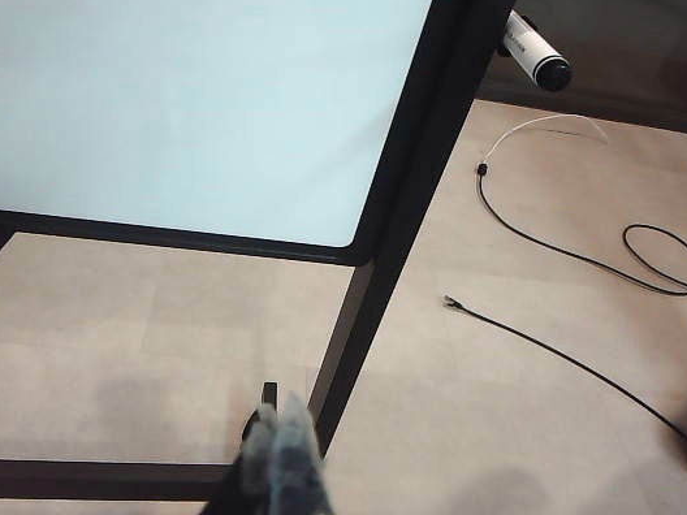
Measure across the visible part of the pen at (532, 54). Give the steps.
Real size ≈ 1.7 cm
Edges: (521, 66), (546, 40)
Size in pixels = sqrt((546 - 521)^2 + (66 - 40)^2) = 36 px
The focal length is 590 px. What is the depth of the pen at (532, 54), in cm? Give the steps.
Depth = focal length * real size / size in pixels = 590 * 1.7 / 36 = 27.9 cm
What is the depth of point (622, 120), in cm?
237.7
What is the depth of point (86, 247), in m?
1.298
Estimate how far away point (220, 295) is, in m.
1.268
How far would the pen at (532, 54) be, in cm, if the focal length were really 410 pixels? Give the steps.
Depth = focal length * real size / size in pixels = 410 * 1.7 / 36 = 19.4 cm
